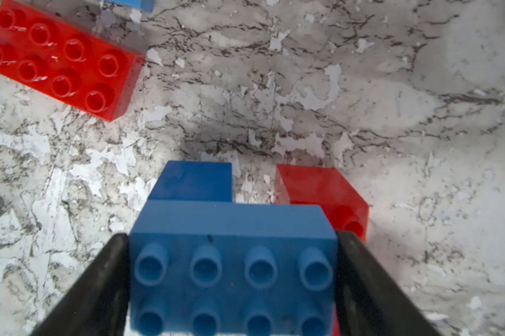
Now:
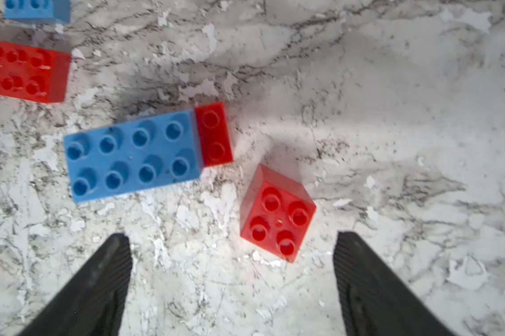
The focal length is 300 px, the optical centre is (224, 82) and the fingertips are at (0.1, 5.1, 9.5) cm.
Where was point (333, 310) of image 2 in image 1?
out of view
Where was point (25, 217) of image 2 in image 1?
[48, 240]
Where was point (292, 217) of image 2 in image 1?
out of view
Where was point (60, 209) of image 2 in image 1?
[95, 241]
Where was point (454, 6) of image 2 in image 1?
out of view
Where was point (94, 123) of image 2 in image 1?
[158, 151]
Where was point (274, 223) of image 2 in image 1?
out of view
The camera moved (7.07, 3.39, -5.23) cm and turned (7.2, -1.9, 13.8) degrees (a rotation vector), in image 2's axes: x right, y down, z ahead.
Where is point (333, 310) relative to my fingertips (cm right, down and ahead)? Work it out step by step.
In image 1: out of view, so can't triangulate
Estimated depth: about 19.5 cm
Right of the camera: about 7.0 cm
Down from the camera: about 13.9 cm
Offset = (right, down, depth) - fingertips = (7.0, 13.9, 19.5) - (0.1, 5.1, 9.5) = (6.9, 8.8, 10.0) cm
Between the fingers? no
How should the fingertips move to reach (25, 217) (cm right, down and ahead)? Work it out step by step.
In image 1: (48, 240)
Lens distortion: small
With the camera's turn undone = (48, 240) rotated by (-7.2, 1.9, -13.8) degrees = (96, 329)
Shift in y = 329 - 217 = 112 px
Pixels from centre = 329 - 82 = 247 px
Depth = (focal length * move down - pixels from centre * move ahead) / shift = (300 * 3.39 - 247 * (-5.23)) / 112 = (1017 - (-1291.81)) / 112 = 2308.81 / 112 = 20.6 cm
Right of the camera: about -13.8 cm
Down from the camera: about 8.7 cm
Offset = (right, down, depth) - fingertips = (-13.8, 8.7, 20.6) - (0.1, 5.1, 9.5) = (-13.9, 3.6, 11.1) cm
Between the fingers? no
